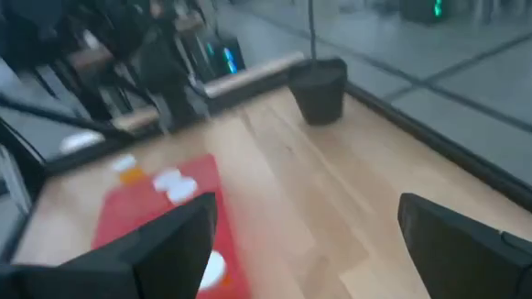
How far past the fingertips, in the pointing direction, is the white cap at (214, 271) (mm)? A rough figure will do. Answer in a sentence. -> I'd say 160 mm.
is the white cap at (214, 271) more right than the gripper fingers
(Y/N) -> N
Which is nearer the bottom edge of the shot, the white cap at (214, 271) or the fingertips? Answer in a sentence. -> The white cap at (214, 271) is nearer the bottom of the shot than the fingertips.
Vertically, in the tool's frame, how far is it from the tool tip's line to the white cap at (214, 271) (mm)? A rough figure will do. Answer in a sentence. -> Go 163 mm down.
